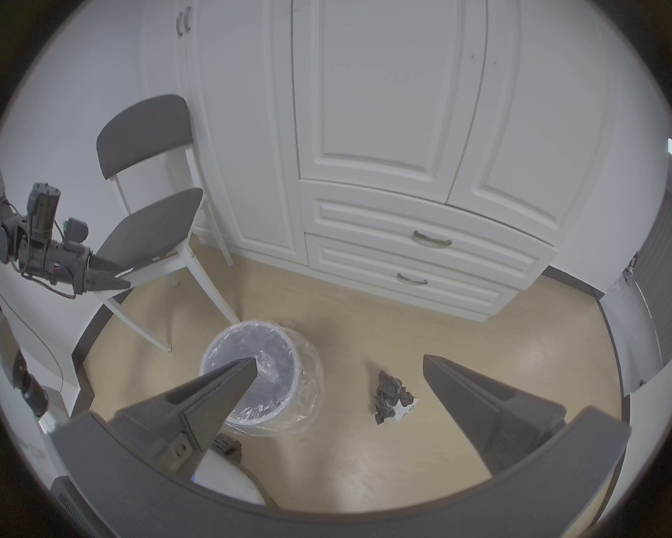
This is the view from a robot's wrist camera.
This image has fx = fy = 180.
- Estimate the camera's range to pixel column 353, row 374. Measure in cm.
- roughly 53.8 cm
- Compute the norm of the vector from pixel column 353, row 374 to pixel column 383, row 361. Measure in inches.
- roughly 4.3 in
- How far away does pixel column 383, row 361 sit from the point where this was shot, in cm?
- roughly 56.5 cm
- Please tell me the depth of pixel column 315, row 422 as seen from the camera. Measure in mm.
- roughly 434 mm
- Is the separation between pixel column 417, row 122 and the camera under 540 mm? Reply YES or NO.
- YES
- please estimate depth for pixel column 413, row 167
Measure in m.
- roughly 0.366 m
